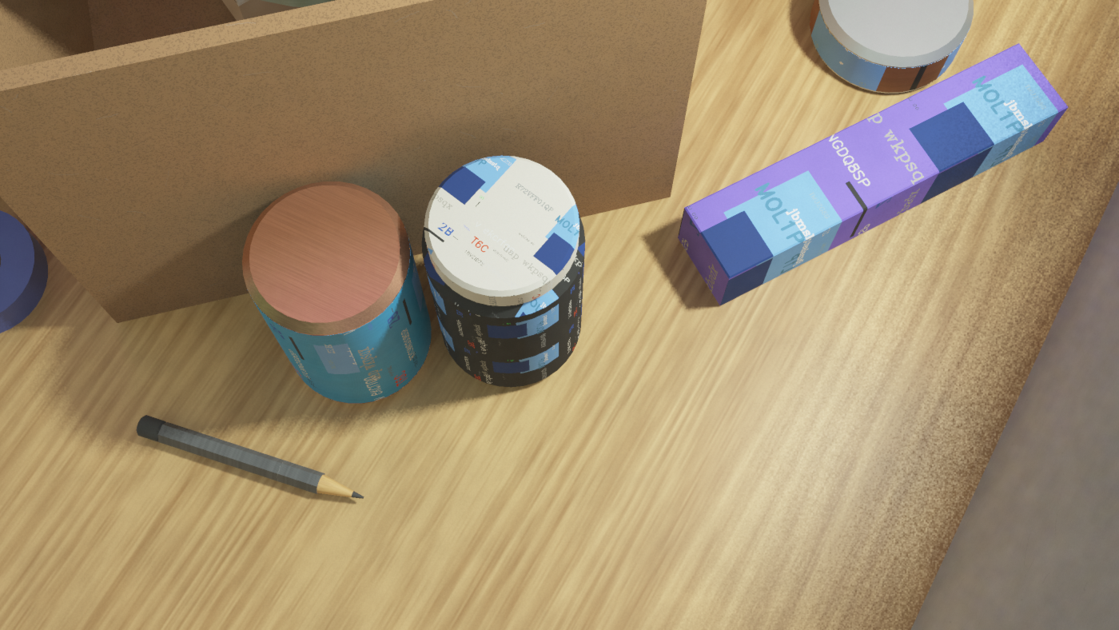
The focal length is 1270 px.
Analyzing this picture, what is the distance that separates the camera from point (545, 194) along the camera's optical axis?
0.551 m

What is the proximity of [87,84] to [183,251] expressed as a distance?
149 millimetres

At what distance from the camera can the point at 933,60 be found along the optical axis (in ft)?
2.240

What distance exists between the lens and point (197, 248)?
60.7 centimetres

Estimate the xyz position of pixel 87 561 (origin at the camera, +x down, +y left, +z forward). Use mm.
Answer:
(120, 230, 618)

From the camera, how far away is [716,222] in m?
0.641

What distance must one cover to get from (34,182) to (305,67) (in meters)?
0.127

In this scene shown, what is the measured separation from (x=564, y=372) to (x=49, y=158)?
26.9cm

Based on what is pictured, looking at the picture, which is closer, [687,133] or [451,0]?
[451,0]

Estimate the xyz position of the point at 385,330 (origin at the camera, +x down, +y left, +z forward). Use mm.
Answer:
(7, 78, 570)

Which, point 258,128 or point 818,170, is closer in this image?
point 258,128

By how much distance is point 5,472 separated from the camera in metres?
0.633

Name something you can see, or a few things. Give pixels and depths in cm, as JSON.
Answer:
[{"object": "can", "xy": [340, 290], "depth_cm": 55.0}, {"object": "box", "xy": [869, 173], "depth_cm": 65.1}]

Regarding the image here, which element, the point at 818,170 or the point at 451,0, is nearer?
the point at 451,0

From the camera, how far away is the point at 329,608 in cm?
61.0

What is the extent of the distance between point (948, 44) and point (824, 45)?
66 mm

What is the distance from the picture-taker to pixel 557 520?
0.625 m

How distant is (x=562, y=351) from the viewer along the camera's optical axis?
2.056 ft
